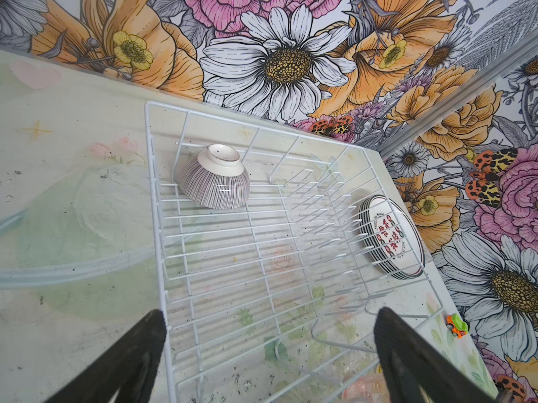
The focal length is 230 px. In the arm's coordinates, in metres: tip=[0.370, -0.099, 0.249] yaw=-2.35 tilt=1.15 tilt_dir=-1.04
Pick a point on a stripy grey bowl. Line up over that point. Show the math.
Stripy grey bowl: pixel (213, 181)
Where the gripper would land: (166, 352)
Error right in the picture ~ 0.004 m
Error up in the picture ~ 0.184 m
Picture right, in the arm's axes = (cos(yaw), sin(yaw)) = (cos(-2.35), sin(-2.35)) = (-0.703, -0.711)
Picture up, in the arm's axes = (-sin(yaw), cos(yaw)) = (0.711, -0.703)
Move = error right * picture right + error up * picture up = 0.004 * (-0.703, -0.711) + 0.184 * (0.711, -0.703) = (0.128, -0.132) m
Goal = tip + move = (0.370, -0.099) + (0.128, -0.132) = (0.498, -0.231) m
Distance to move = sqrt(0.128**2 + (-0.132)**2) = 0.184 m
Already lined up (within 0.02 m)? 0.184 >= 0.02, so no
